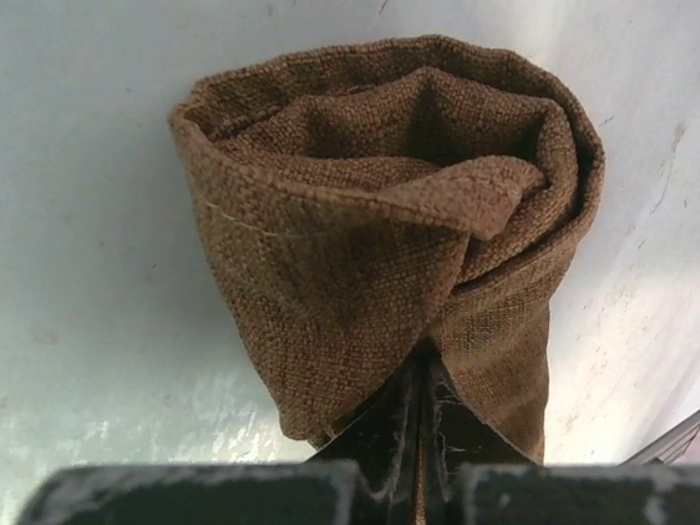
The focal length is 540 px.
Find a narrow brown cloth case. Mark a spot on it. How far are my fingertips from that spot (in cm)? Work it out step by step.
Where the fingertips would meet: at (421, 365), depth ≈ 14.9 cm
Narrow brown cloth case: at (392, 158), depth ≈ 10.0 cm
Forward = object depth - fingertip depth = 10.0 - 14.9 = -4.9 cm
Right of the fingertips ≈ -0.5 cm
Down from the fingertips ≈ -4.4 cm
Total distance = √(forward² + right² + down²) = √((-4.9)² + (-0.5)² + (-4.4)²) = 6.6 cm
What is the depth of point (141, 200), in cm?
8.4
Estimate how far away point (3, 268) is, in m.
0.07
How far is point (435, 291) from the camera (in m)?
0.09
